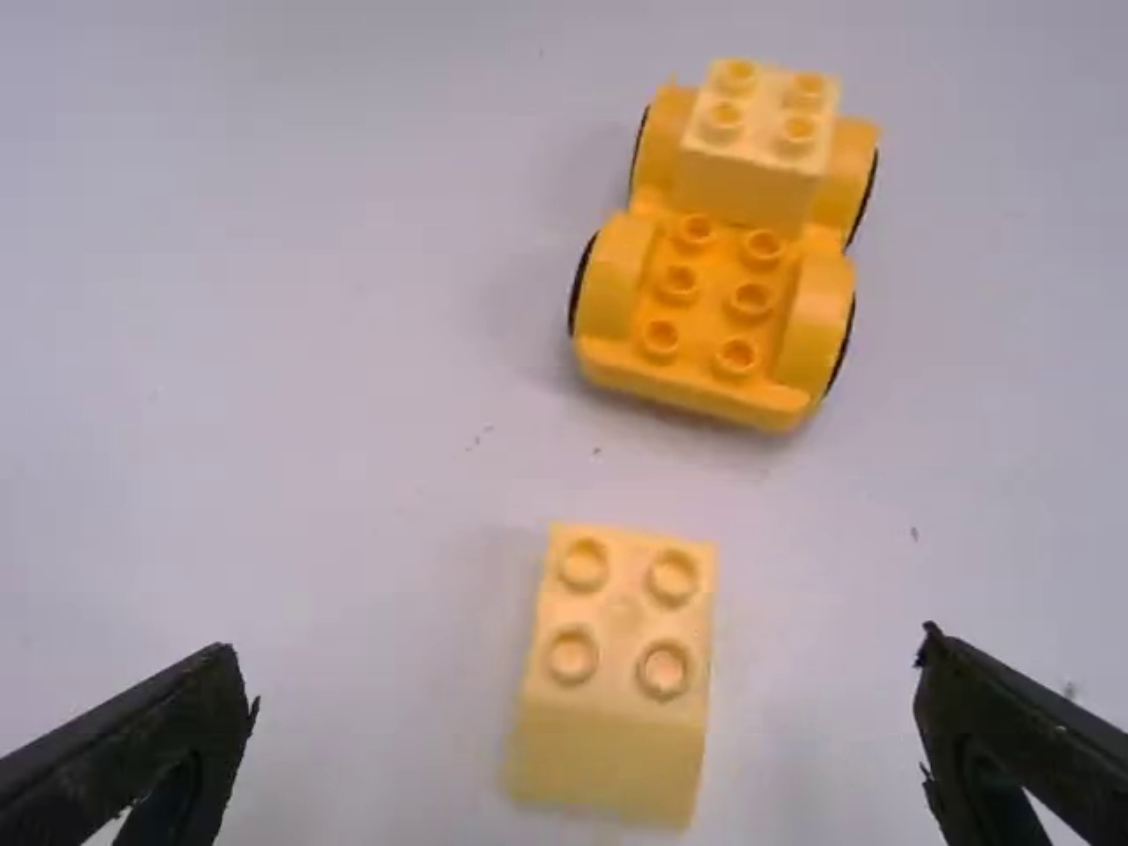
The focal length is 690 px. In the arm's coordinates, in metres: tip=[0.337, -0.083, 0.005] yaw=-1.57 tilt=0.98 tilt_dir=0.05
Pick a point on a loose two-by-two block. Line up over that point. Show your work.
Loose two-by-two block: pixel (617, 677)
Spot straight below the gripper: (593, 706)
Error right in the image ~ 0.004 m
Error up in the image ~ 0.005 m
Image right, in the arm's axes = (cos(yaw), sin(yaw)) = (cos(-1.57), sin(-1.57)) = (0.001, -1.000)
Image up, in the arm's axes = (-sin(yaw), cos(yaw)) = (1.000, 0.001)
Move = error right * image right + error up * image up = 0.004 * (0.001, -1.000) + 0.005 * (1.000, 0.001) = (0.005, -0.004) m
Target = tip + move = (0.337, -0.083) + (0.005, -0.004) = (0.342, -0.087) m
Length of the move = sqrt(0.005**2 + (-0.004)**2) = 0.006 m
Already lined up (within 0.02 m)? 0.006 < 0.02, so yes
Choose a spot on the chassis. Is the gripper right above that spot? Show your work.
Chassis: pixel (714, 300)
Spot straight below the gripper: (593, 706)
Error right in the image ~ 0.028 m
Error up in the image ~ 0.085 m
Image right, in the arm's axes = (cos(yaw), sin(yaw)) = (cos(-1.57), sin(-1.57)) = (0.001, -1.000)
Image up, in the arm's axes = (-sin(yaw), cos(yaw)) = (1.000, 0.001)
Move = error right * image right + error up * image up = 0.028 * (0.001, -1.000) + 0.085 * (1.000, 0.001) = (0.085, -0.028) m
Target = tip + move = (0.337, -0.083) + (0.085, -0.028) = (0.422, -0.111) m
Length of the move = sqrt(0.085**2 + (-0.028)**2) = 0.089 m
Lined up (within 0.02 m)? 0.089 >= 0.02, so no
